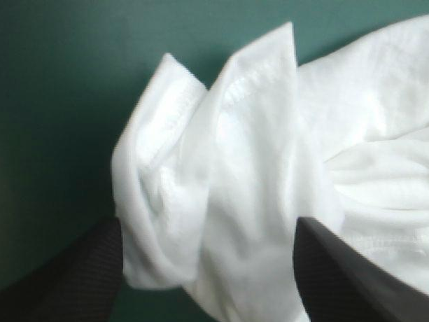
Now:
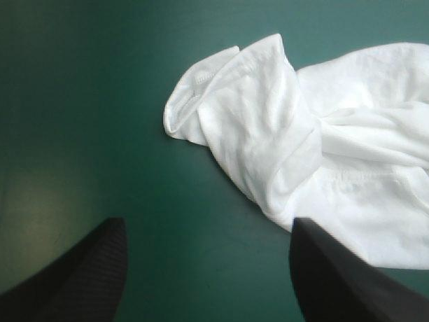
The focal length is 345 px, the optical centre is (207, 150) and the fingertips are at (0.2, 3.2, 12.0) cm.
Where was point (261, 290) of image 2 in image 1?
out of view
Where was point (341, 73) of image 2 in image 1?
[348, 82]
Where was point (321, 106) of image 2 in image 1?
[319, 146]
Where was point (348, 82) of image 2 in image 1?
[355, 95]
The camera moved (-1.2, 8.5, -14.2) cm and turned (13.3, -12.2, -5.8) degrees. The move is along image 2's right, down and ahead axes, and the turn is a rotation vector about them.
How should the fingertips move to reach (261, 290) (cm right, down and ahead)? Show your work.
Match in image 1: out of view, so can't triangulate
Depth ≈ 30.6 cm
Right of the camera = (x - centre x) × depth / focal length = (261 - 207) × 30.6 / 345 = 4.8 cm
Down from the camera = (y - centre y) × depth / focal length = (290 - 150) × 30.6 / 345 = 12.4 cm
From the fingertips = (right, down, depth) - fingertips = (4.8, 12.4, 30.6) - (0.2, 3.2, 12.0) = (4.6, 9.2, 18.6) cm
Would the fingertips close on that exact spot? no
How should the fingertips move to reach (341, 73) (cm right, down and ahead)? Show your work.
Match in image 1: (348, 82)
Lens distortion: small
Without the rotation = (348, 82) rotated by (-13.3, 12.2, 5.8) degrees = (443, 180)
Disparity in y = 180 - 73 = 107 px
Pixels from centre = 180 - 150 = 30 px
Depth = (focal length × move down - pixels from centre × move ahead) / disparity = (345 × 8.5 - 30 × (-14.2)) / 107 = (2932.5 - (-426)) / 107 = 3358.5 / 107 = 31.4 cm
Right of the camera = (x - centre x) × depth / focal length = (341 - 207) × 31.4 / 345 = 12.2 cm
Down from the camera = (y - centre y) × depth / focal length = (73 - 150) × 31.4 / 345 = -7.0 cm
From the fingertips = (right, down, depth) - fingertips = (12.2, -7.0, 31.4) - (0.2, 3.2, 12.0) = (12.0, -10.2, 19.4) cm
Would the fingertips close on that exact spot? no
